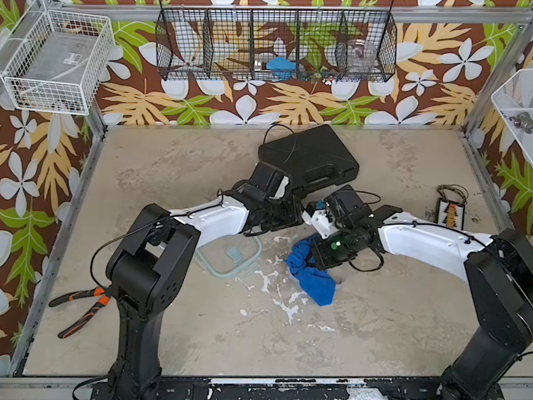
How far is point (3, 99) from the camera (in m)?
0.805
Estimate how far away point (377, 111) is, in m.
1.220
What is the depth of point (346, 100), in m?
1.189
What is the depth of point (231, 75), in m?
1.112
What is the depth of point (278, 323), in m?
0.858
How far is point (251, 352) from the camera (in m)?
0.823
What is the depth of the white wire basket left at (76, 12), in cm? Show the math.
Physical size ≈ 15.0 cm
Edges: (43, 10), (109, 15)
Size in the image = sqrt((109 - 43)^2 + (15 - 10)^2) = 66 px
Focal length ≈ 390 px
Distance from the camera = focal length * physical size / size in the image = 390 * 15.0 / 66 = 88.6 cm
